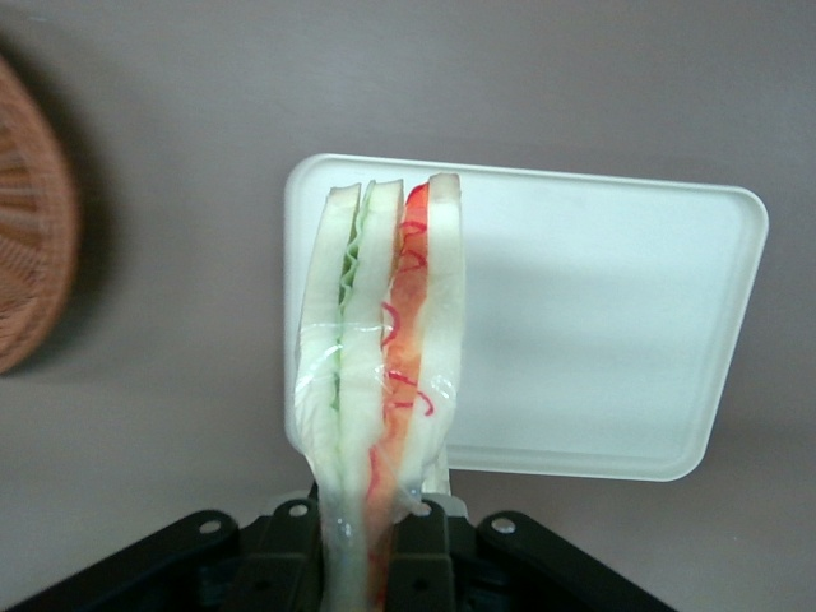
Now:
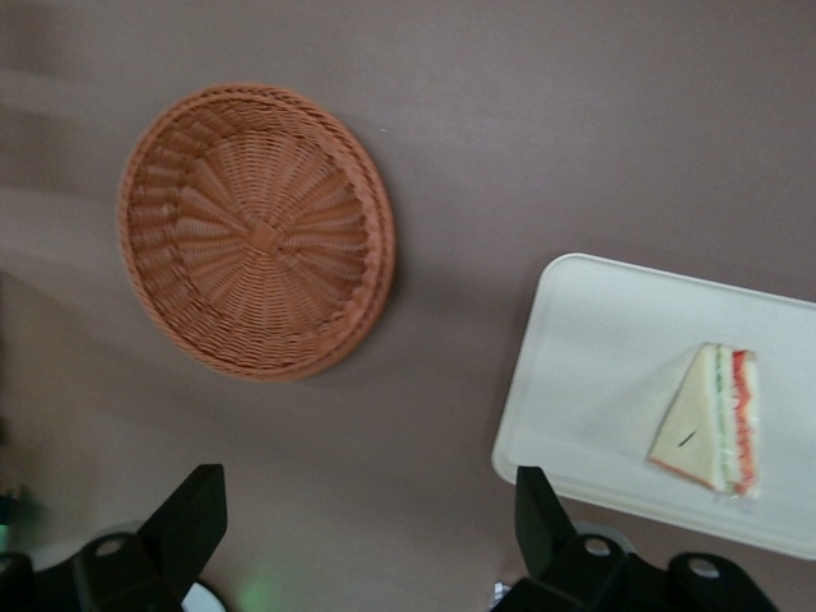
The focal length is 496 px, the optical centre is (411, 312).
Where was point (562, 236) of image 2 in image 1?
[306, 139]
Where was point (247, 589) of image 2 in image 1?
out of view
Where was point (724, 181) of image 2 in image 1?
[486, 38]
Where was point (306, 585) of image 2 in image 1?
out of view
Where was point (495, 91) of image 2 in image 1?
out of view
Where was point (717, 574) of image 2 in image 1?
on the gripper
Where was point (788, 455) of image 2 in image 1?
[622, 369]
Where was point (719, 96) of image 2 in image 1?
out of view
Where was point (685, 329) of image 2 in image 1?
[478, 237]
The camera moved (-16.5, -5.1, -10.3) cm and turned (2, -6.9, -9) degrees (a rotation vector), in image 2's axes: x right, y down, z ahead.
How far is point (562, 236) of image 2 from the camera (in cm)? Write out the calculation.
Match in image 1: (306, 139)
Lens distortion: small
Corrected for the turn = (306, 139) rotated by (-2, 6.9, 9) degrees = (394, 151)
Disparity in x = 394 - 562 = -168 px
Pixels from centre = 394 - 411 = -17 px
Depth = (focal length · move right - pixels from centre · move ahead) / disparity = (496 · (-16.5) - (-17) · (-10.3)) / (-168) = (-8184 - 175.1) / (-168) = -8359.1 / (-168) = 49.8 cm
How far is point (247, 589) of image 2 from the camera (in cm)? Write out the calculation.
Match in image 1: out of view, so can't triangulate
Depth ≈ 66.8 cm
